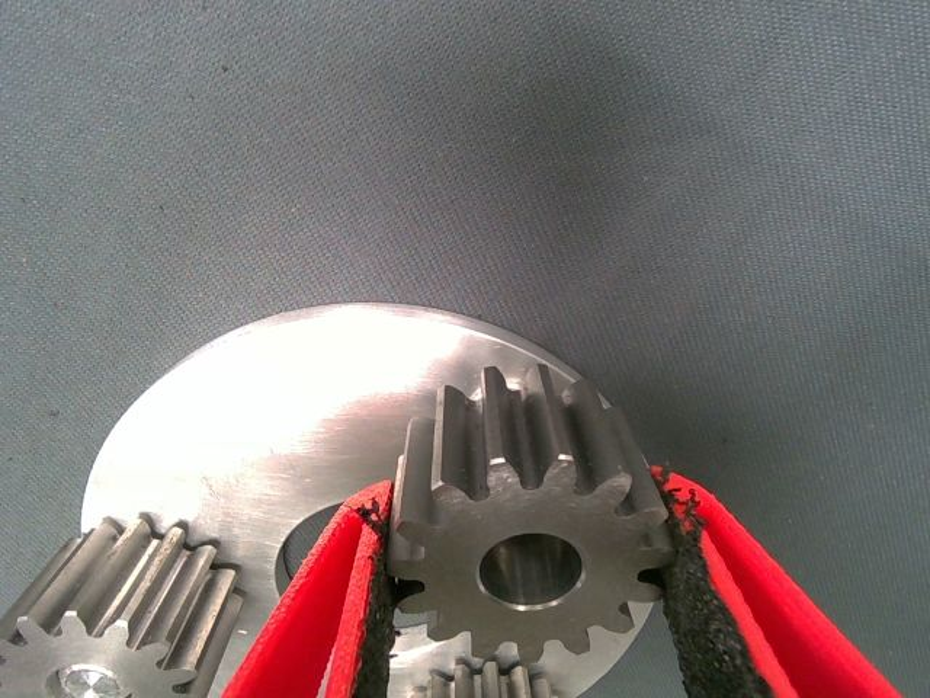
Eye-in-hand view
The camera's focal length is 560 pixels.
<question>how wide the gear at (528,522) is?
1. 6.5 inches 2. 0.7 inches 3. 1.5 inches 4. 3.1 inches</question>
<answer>3.</answer>
